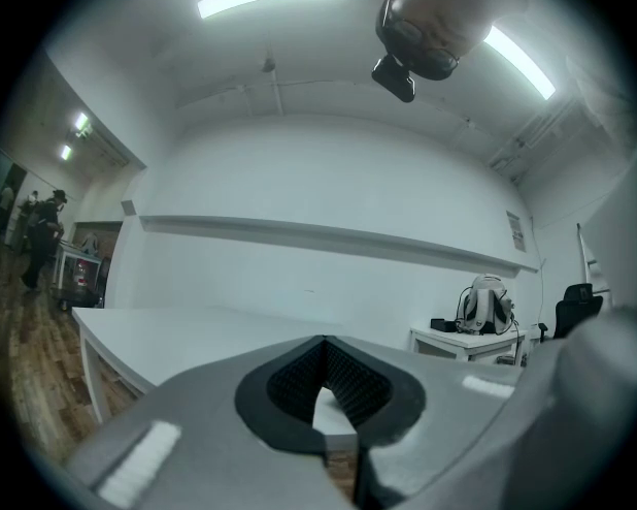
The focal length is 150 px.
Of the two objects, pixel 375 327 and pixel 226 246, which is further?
pixel 226 246

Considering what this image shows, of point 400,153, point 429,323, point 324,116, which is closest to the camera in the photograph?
point 429,323

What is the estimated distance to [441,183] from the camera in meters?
1.247

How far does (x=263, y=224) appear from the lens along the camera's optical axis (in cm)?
121.3

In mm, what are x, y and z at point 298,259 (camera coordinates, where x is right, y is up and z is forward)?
(-157, -36, 1206)

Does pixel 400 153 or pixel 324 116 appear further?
pixel 324 116

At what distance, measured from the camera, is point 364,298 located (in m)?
1.133

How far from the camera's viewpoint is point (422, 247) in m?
1.177

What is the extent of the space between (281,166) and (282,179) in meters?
0.150

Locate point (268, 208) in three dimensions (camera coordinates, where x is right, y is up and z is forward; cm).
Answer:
(-39.8, 37.4, 118.1)

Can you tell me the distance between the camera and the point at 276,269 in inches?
46.85

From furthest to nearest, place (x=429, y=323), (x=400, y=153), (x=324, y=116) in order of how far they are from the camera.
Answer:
(x=324, y=116)
(x=400, y=153)
(x=429, y=323)

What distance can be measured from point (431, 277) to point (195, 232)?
2207mm

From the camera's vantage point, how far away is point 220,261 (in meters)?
1.211

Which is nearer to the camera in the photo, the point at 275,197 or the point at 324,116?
the point at 275,197

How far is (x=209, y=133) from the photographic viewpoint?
146.2cm

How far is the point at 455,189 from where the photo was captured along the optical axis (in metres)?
1.235

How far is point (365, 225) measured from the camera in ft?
3.733

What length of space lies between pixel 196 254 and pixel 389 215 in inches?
67.81

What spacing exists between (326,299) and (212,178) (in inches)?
61.33

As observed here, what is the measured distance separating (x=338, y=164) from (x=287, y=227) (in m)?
0.733

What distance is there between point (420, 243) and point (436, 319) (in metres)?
0.653

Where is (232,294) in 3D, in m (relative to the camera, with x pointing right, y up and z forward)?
(-0.697, -0.320, 1.148)
